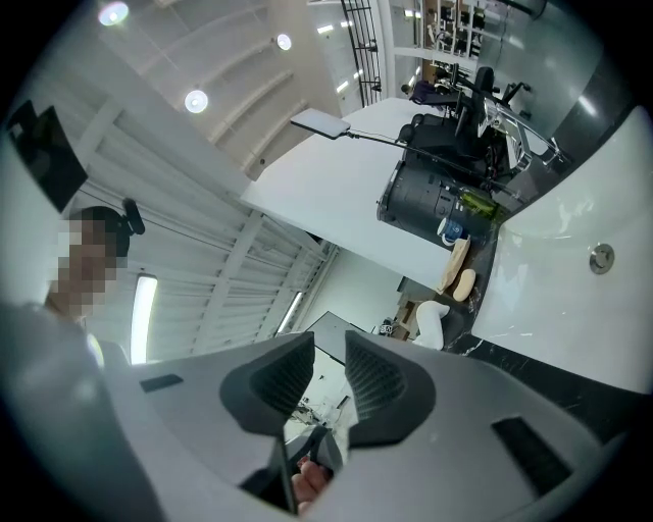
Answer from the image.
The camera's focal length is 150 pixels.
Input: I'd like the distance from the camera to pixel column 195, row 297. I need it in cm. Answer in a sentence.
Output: The camera sees pixel column 195, row 297 at a depth of 174.1 centimeters.
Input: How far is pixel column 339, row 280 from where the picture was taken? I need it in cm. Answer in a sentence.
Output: Pixel column 339, row 280 is at a depth of 511.9 centimeters.
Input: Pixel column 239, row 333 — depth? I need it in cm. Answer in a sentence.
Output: The z-distance from the camera to pixel column 239, row 333 is 295.2 centimeters.
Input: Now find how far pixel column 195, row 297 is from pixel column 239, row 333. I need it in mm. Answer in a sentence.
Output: Pixel column 239, row 333 and pixel column 195, row 297 sit about 1668 millimeters from each other.
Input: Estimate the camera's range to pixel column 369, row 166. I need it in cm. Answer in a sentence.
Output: From where the picture was taken, pixel column 369, row 166 is about 209.6 centimeters away.
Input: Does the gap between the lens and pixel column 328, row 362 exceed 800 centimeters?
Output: no
